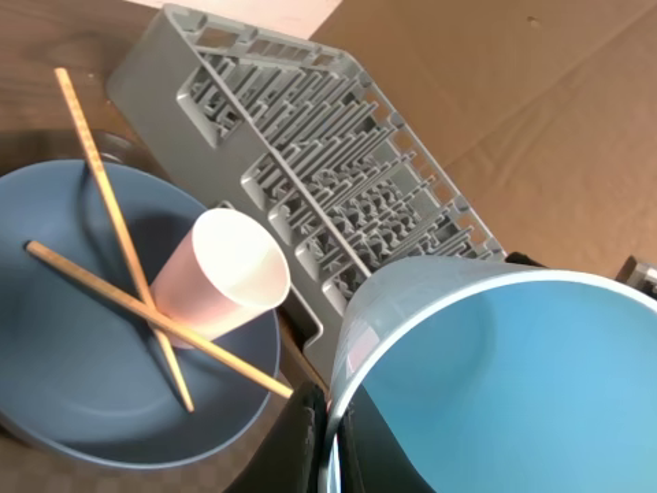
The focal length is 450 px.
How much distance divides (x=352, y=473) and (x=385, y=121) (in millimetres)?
789

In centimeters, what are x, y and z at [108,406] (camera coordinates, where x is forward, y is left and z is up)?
(26.1, 13.0, -9.4)

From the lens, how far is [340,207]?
0.604 meters

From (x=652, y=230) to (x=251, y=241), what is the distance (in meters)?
0.847

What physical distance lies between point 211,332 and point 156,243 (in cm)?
10.0

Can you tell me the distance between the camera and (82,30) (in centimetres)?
45.3

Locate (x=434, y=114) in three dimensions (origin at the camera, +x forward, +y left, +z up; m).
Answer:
(0.930, -0.222, 0.276)

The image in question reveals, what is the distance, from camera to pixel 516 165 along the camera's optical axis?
0.902 meters

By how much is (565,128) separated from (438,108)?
0.246 meters

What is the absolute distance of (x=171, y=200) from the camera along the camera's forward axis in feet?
1.113

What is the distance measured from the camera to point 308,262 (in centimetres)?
39.3

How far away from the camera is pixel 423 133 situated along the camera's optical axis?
0.949 m

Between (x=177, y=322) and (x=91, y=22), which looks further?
(x=91, y=22)

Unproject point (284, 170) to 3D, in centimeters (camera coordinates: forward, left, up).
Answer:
(37.5, 3.8, 6.4)

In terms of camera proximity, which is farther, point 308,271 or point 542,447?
point 308,271

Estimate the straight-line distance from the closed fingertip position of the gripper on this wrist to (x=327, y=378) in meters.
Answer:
0.327

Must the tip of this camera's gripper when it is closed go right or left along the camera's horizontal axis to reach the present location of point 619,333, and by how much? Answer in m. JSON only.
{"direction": "right", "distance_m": 0.069}

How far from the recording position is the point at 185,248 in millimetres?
267

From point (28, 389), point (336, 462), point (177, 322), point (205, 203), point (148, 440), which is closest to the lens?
point (336, 462)

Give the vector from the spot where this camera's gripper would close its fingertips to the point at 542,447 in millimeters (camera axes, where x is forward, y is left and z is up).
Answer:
(25, -60, -21)

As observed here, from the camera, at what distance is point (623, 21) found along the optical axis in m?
0.767

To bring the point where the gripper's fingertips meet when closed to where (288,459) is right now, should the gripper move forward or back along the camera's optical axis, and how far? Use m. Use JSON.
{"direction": "back", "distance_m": 0.034}

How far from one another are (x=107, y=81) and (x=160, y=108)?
7.3 cm

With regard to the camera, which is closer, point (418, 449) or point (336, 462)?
point (336, 462)

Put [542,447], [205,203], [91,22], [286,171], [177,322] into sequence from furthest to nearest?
[91,22] > [205,203] > [286,171] > [177,322] > [542,447]

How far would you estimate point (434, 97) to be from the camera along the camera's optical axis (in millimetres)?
921

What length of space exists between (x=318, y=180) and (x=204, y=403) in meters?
0.364
